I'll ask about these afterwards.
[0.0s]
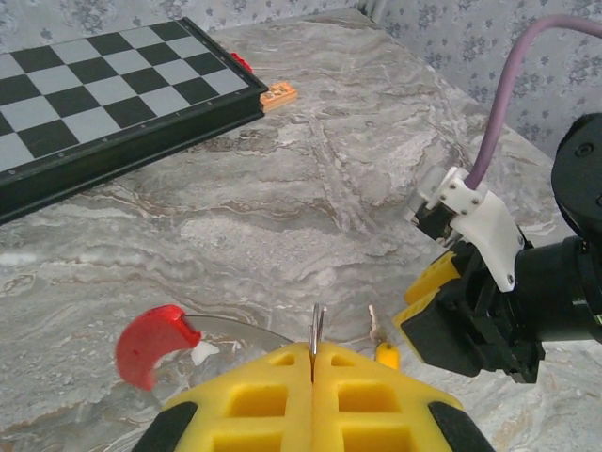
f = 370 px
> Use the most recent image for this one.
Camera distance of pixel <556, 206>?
Approximately 51.0 cm
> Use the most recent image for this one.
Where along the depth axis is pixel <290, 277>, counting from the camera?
Approximately 35.8 cm
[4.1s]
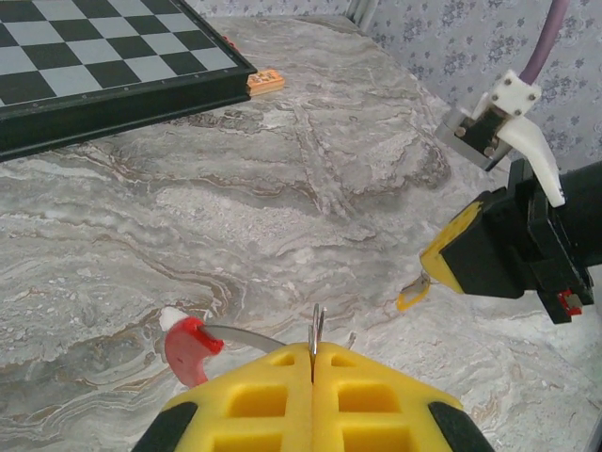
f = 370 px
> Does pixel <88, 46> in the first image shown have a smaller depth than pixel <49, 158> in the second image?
No
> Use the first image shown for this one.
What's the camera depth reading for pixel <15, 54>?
Approximately 39.3 cm
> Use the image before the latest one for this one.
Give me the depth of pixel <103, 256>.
Approximately 32.8 cm
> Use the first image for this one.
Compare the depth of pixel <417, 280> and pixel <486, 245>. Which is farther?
Pixel <417, 280>
